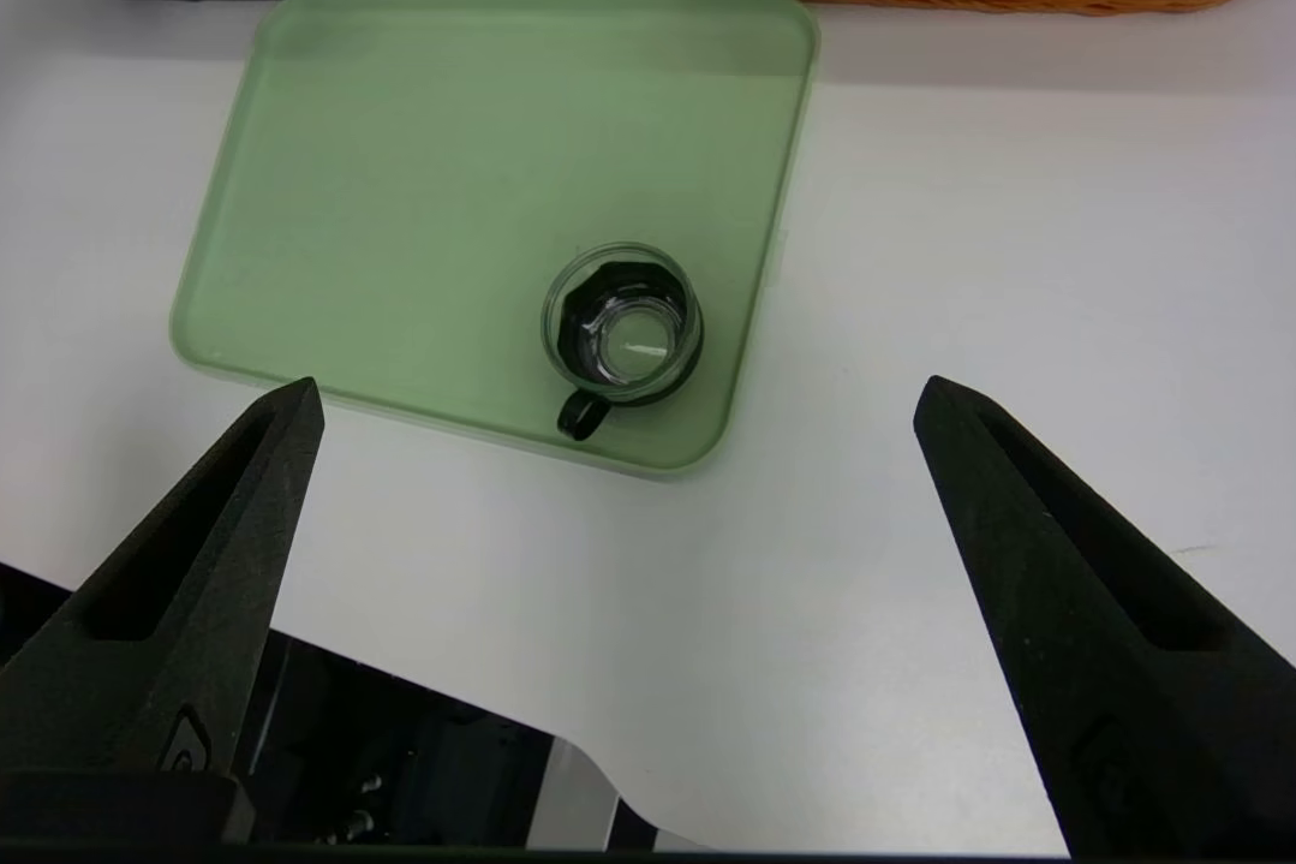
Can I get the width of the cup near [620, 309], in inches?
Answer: 3.0
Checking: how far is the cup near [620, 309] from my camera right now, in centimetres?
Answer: 41.8
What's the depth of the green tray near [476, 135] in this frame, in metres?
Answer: 0.479
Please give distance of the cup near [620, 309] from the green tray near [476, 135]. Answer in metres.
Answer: 0.156
